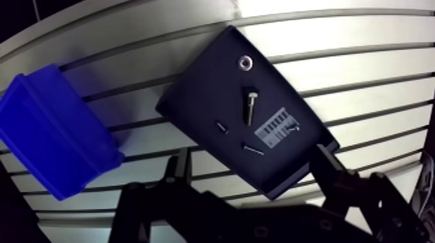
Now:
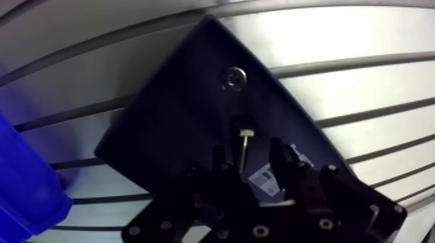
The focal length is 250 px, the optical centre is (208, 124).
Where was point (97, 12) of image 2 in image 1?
[160, 20]
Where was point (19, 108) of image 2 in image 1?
[89, 84]
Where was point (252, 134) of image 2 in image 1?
[256, 95]
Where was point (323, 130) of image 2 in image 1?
[304, 99]
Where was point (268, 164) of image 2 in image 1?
[267, 121]
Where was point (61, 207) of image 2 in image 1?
[116, 158]
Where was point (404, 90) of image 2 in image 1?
[362, 72]
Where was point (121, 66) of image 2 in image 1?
[174, 54]
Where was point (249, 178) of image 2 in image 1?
[255, 132]
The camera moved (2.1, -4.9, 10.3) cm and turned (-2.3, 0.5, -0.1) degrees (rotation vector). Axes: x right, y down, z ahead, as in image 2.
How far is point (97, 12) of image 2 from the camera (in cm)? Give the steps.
Match in image 1: (160, 20)
Lens distortion: too large to triangulate
Depth ≈ 14.7 cm
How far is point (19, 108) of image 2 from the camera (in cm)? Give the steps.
Match in image 1: (89, 84)
Lens distortion: too large to triangulate
Depth ≈ 18.3 cm
